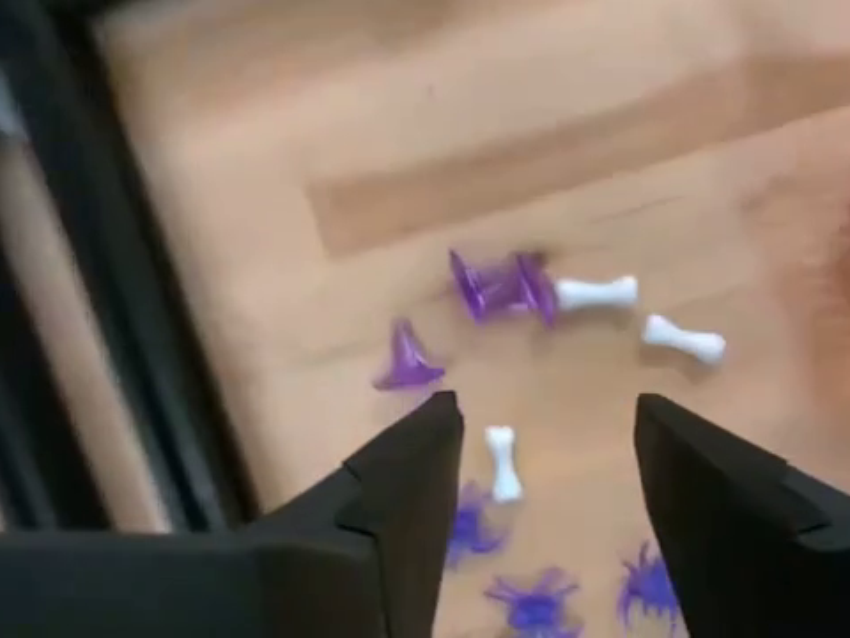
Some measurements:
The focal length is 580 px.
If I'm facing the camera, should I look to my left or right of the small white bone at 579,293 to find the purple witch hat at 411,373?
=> right
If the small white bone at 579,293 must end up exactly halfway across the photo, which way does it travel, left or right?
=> left
